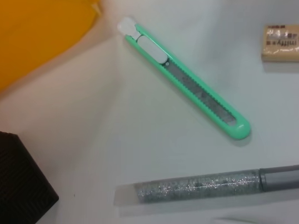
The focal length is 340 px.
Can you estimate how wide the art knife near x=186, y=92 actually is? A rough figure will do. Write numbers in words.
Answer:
fifteen millimetres
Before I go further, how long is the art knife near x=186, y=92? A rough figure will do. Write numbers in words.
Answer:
one hundred thirty millimetres
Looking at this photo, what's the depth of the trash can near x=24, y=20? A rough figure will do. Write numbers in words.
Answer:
two hundred thirty-five millimetres
